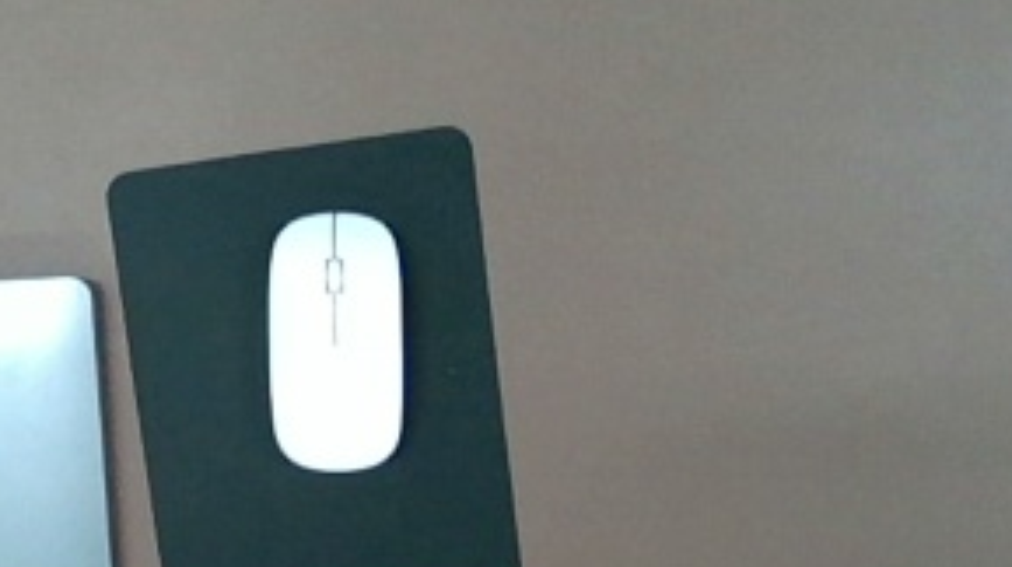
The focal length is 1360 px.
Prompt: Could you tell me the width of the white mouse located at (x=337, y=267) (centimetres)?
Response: 5.7 cm.

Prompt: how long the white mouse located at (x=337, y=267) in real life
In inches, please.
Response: 4.5 in.

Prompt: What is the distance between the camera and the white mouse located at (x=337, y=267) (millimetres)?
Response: 592 mm.

